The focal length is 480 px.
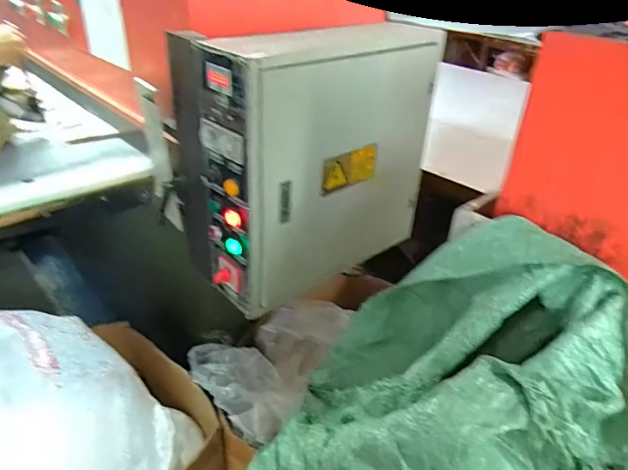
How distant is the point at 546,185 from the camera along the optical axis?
1.719 ft

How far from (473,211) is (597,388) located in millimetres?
227

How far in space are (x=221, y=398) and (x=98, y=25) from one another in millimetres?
999

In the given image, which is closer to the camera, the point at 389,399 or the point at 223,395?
the point at 389,399

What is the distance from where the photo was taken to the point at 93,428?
2.855ft

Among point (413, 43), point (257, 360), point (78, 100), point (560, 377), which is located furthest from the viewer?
point (78, 100)

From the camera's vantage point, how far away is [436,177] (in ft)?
5.120

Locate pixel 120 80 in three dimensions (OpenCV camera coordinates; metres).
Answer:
(-0.588, -0.471, 1.450)

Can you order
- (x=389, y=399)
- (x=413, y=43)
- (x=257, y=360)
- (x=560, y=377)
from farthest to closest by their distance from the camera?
(x=257, y=360) → (x=413, y=43) → (x=389, y=399) → (x=560, y=377)

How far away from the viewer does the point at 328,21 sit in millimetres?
1015

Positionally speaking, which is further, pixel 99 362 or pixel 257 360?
pixel 257 360

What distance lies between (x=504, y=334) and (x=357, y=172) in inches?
20.67

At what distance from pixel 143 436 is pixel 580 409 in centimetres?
81.9

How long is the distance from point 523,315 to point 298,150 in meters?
0.478

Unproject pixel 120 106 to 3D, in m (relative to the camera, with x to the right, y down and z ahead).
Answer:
(-0.545, -0.361, 1.343)

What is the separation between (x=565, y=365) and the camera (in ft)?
1.451

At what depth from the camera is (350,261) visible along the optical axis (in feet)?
3.615

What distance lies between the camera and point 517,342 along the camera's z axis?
0.506m

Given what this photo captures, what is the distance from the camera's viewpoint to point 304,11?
979mm

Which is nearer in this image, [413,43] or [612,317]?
[612,317]

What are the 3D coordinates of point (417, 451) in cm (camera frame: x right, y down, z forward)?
(9.2, 19.2, 42.3)

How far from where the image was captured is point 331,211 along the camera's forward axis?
95.8 cm

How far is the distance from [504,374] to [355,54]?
24.60 inches
